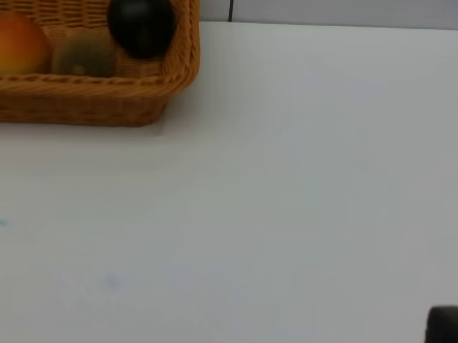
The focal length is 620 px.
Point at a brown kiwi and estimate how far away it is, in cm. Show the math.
Location: (86, 53)
Edge pixels: (55, 50), (115, 55)
Apparent size = sqrt((115 - 55)^2 + (55 - 50)^2) = 60 px
True size ≈ 4.7 cm
Depth = focal length * true size / apparent size = 620 * 4.7 / 60 = 48.6 cm
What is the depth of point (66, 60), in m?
0.48
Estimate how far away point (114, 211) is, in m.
0.45
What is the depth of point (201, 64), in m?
0.57
